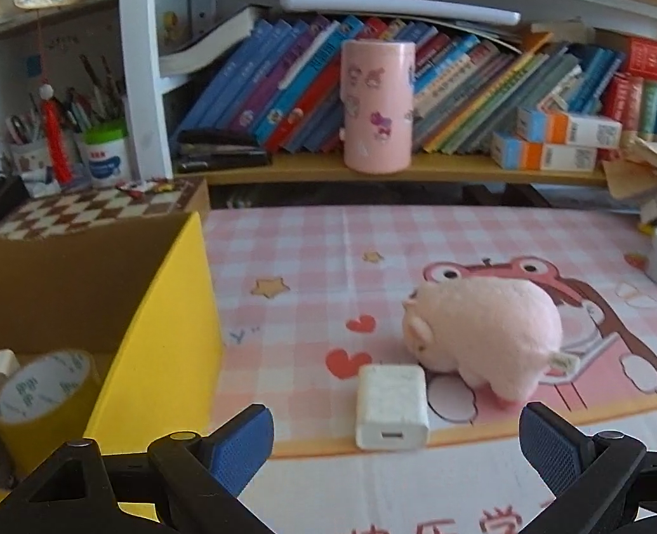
Say which is more distant from the camera: the yellow box located at x=168, y=314 or the plush pig located at x=485, y=338. Reply in plain English.
Farther: the plush pig
How much more remote from the camera is the white charger located at x=391, y=417 than pixel x=131, y=465? Reply in plain English.
Close to 17.5 centimetres.
So how far away from us is pixel x=98, y=171 in this picture? Reply in plain English.
Roughly 64.6 centimetres from the viewpoint.
What's the spatial distance between the yellow box located at x=168, y=314 and the white charger located at x=391, y=417? Reply in plain English.
It comes to 13.8 centimetres.
Pixel x=290, y=498 — depth? Reply in plain English.
Maybe 24.6 centimetres.
